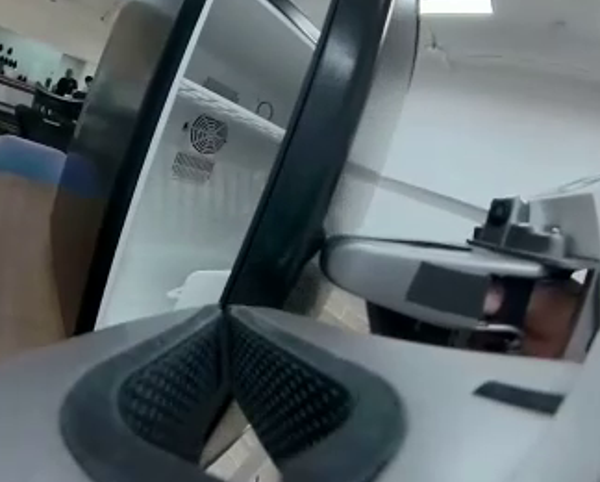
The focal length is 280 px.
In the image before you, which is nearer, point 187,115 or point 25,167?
point 187,115

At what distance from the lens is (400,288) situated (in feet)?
0.416

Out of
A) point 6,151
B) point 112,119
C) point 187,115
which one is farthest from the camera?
point 6,151

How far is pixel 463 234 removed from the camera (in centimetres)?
336.2

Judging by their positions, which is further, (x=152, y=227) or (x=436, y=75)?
(x=436, y=75)

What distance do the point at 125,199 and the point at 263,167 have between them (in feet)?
1.434

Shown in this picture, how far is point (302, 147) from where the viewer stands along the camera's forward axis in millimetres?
123

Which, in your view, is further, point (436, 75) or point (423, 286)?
point (436, 75)

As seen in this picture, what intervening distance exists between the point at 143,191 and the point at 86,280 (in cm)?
24.8

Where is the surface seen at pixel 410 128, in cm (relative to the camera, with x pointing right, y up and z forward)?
(153.3, 141.5, 359.2)

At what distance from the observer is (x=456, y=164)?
10.958 ft

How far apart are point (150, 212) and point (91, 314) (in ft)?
0.866

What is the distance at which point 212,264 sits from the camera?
0.644m

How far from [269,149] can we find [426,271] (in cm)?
54.7

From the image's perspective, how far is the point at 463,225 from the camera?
11.015 feet

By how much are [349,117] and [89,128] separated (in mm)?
389

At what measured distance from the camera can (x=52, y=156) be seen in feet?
2.364

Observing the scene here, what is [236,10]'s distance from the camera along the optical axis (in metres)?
0.250

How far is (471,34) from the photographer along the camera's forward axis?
100.90 inches

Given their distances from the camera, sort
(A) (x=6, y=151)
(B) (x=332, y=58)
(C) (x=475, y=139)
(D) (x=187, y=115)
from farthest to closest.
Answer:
(C) (x=475, y=139) → (A) (x=6, y=151) → (D) (x=187, y=115) → (B) (x=332, y=58)

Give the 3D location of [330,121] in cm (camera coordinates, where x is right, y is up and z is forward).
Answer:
(1.6, 5.3, 12.2)

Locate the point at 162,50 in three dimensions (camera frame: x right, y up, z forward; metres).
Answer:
(-0.115, 0.164, 0.186)

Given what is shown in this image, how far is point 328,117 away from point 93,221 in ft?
0.824
